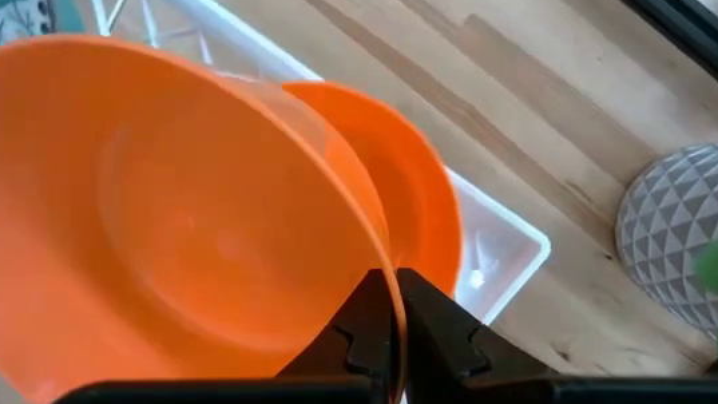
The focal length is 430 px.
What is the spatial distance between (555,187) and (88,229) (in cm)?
31.8

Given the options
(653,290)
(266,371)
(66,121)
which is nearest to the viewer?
(66,121)

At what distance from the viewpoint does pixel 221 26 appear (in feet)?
0.665

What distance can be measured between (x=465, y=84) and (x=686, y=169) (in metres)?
0.158

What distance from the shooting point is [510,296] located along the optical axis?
7.66 inches

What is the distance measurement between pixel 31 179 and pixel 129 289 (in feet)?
0.148

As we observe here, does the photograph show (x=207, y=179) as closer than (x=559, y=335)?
Yes

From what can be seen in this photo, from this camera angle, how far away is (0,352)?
0.122 metres

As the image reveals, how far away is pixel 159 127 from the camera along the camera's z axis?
123 mm

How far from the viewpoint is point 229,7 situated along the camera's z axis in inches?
13.76

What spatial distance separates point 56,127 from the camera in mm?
117

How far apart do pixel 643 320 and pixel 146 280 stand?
371mm

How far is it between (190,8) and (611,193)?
0.317 metres

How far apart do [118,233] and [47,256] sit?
2.1 centimetres

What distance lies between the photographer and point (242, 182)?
0.424ft

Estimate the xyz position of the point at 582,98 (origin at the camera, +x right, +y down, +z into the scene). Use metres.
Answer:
(0.169, -0.079, 0.334)

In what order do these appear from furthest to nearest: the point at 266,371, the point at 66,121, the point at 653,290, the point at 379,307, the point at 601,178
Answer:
the point at 601,178 → the point at 653,290 → the point at 266,371 → the point at 66,121 → the point at 379,307

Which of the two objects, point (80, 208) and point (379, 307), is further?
point (80, 208)

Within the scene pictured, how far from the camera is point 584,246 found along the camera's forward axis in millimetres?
348

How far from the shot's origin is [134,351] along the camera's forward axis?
0.464 feet

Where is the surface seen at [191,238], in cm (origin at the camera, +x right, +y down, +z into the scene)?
(-5.4, 1.2, 14.1)

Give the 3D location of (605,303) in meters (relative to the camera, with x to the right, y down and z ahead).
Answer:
(0.199, 0.082, 0.352)

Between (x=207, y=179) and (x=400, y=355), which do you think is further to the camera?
(x=207, y=179)
